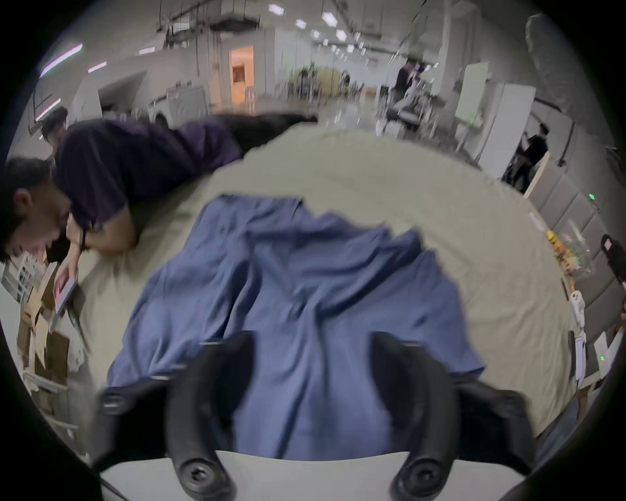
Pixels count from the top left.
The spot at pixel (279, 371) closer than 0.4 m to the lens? yes
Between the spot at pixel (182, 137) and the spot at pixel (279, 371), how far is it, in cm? The distance is about 52.4 cm.
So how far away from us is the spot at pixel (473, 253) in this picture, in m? It's 0.293 m away.
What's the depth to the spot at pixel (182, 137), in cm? Roughly 32.6 cm from the viewpoint.
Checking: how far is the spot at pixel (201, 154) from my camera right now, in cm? 39.2 cm from the camera.
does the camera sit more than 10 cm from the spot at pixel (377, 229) yes
